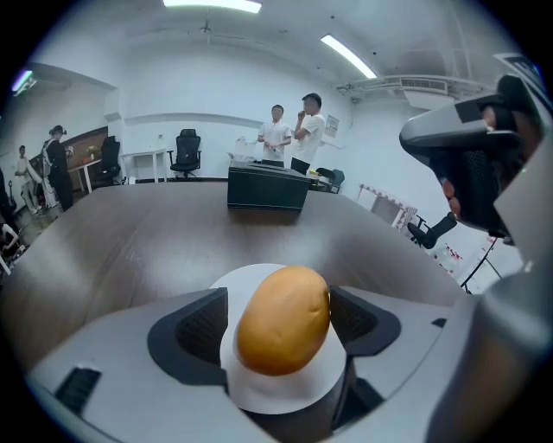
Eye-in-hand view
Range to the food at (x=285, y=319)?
About 0.09 m from the camera.

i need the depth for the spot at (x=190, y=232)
About 0.21 m.

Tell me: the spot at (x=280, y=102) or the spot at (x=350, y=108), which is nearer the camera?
Should be the spot at (x=280, y=102).

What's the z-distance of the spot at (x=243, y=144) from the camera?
It's 2.16 m away.

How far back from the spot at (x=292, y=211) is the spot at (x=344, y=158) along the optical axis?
Estimated 3.50 m.

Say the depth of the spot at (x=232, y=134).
Estimated at 2.67 m.

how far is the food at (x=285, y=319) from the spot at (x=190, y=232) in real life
Just about 0.22 m.

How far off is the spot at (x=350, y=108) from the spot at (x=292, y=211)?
They're about 5.05 m apart.

